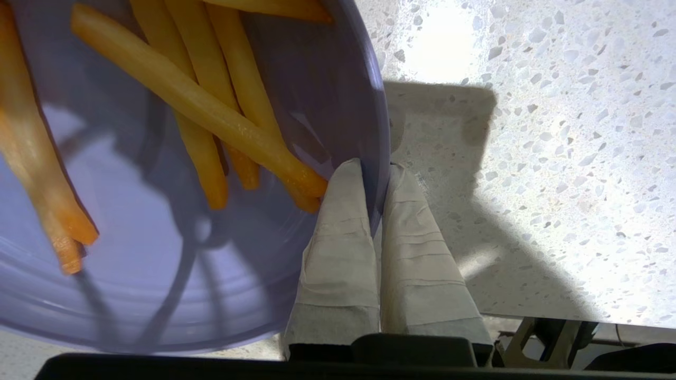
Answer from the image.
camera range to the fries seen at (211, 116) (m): 0.121
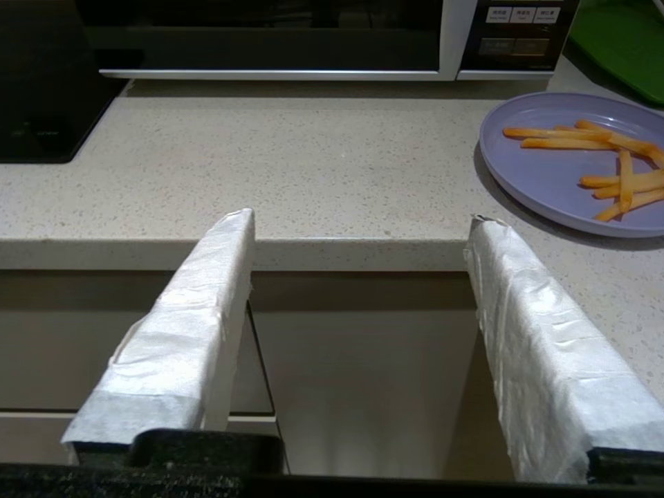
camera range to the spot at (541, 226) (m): 0.348
